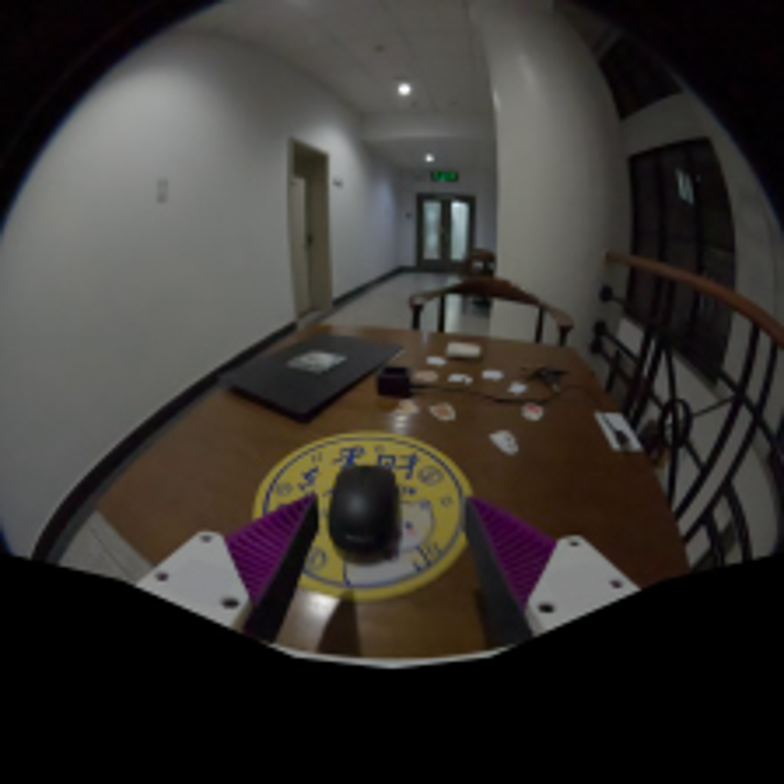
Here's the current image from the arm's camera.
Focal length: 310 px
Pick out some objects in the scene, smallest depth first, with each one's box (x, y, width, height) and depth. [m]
- black computer mouse: [329, 466, 70, 94], 0.231 m
- round yellow mouse pad: [252, 430, 220, 172], 0.302 m
- white sticker: [490, 430, 28, 25], 0.379 m
- white sticker: [522, 402, 20, 18], 0.439 m
- white sticker: [430, 402, 25, 18], 0.443 m
- white sticker: [396, 399, 24, 17], 0.452 m
- small black box: [378, 368, 35, 31], 0.471 m
- black laptop: [220, 336, 182, 84], 0.488 m
- wooden chair: [410, 276, 164, 70], 1.303 m

